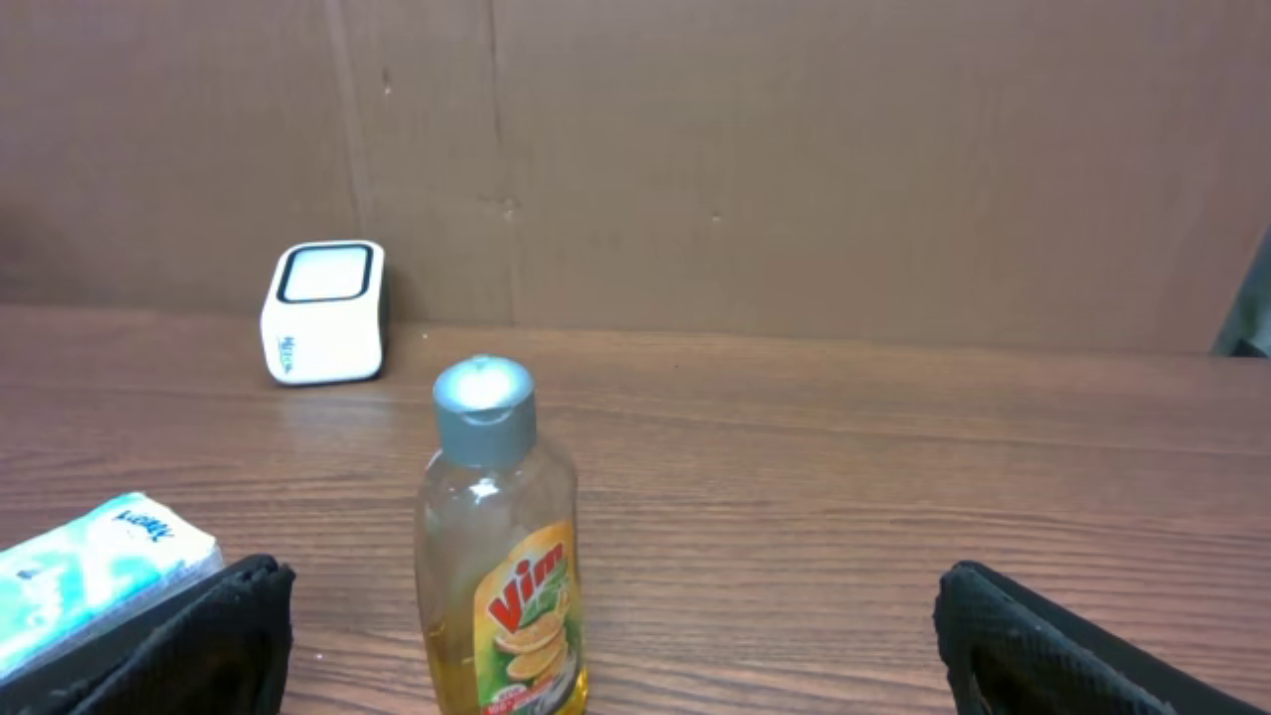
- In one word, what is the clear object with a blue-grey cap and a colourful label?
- Bottle
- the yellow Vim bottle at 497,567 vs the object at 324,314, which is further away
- It's the object at 324,314.
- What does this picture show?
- Several household items stand on a wooden surface in front of a plain brown backdrop, with two dark gripper fingers at the lower edges.
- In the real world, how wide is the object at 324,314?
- 3.7 in or so.
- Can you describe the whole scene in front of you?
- You are looking at a brown wood-grain surface with a brown board behind it. A Vim bottle stands between your two dark gripper fingers, with a small white device further back on the left and a white and light-blue packet at the left edge. The right side of the surface is mostly empty.
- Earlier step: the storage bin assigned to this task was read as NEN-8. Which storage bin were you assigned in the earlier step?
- Bin NEN-8
